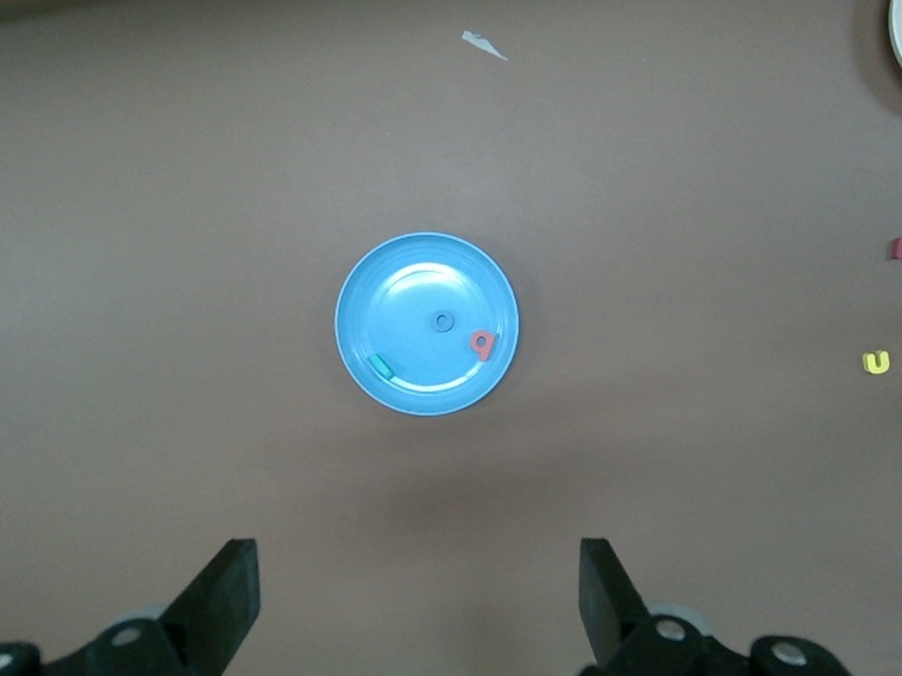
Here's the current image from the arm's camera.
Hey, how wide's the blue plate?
19.6 cm.

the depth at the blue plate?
60.3 cm.

